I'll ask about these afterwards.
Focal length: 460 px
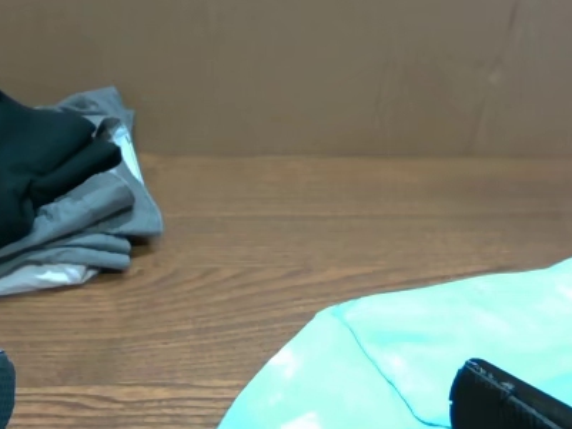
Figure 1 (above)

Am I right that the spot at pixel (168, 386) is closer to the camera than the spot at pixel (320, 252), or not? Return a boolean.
true

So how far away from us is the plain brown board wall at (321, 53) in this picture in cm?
around 55.9 centimeters

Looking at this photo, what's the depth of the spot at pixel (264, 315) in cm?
around 35.3 centimeters

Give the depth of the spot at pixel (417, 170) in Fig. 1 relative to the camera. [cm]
around 60.3 centimeters

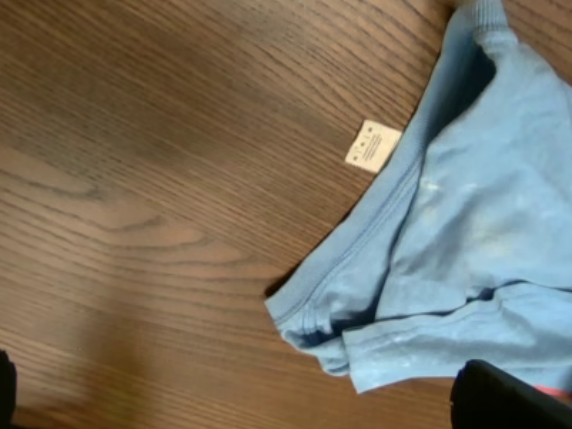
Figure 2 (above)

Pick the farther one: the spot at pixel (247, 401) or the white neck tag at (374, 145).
the spot at pixel (247, 401)

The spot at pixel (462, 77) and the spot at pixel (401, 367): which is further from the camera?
the spot at pixel (401, 367)

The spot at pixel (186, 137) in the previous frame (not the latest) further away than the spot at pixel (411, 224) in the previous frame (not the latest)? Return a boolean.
true

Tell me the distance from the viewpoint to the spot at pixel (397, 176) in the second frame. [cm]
around 27.4 centimeters

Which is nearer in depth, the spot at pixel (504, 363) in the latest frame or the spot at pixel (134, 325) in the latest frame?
the spot at pixel (134, 325) in the latest frame

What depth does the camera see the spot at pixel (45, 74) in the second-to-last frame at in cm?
around 51.9 centimeters

